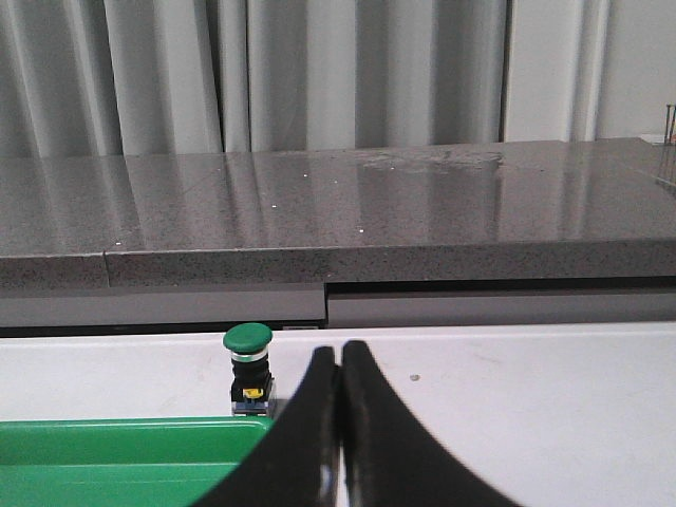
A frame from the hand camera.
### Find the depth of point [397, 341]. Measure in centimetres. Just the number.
54.2

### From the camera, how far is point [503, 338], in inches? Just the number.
21.2

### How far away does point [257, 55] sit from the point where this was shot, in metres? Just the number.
1.074

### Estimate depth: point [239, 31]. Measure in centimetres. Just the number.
106.3

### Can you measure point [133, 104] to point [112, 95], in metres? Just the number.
0.054

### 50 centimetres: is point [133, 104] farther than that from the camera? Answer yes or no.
Yes.

